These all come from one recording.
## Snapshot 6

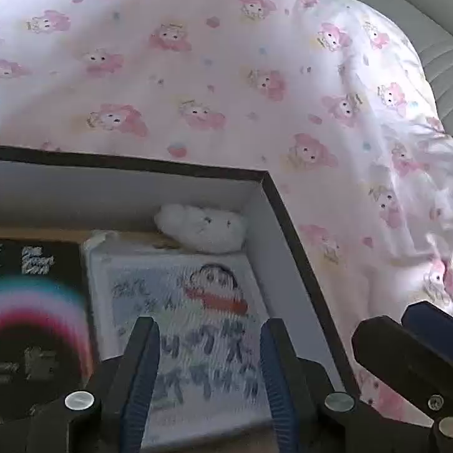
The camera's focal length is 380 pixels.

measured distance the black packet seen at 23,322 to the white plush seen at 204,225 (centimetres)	19.1
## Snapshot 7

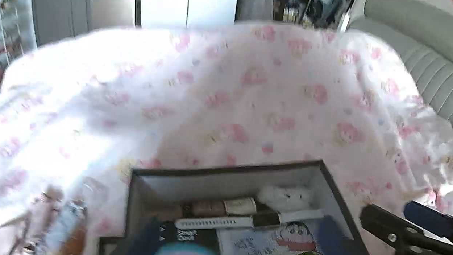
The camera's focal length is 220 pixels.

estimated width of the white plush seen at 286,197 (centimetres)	4.2
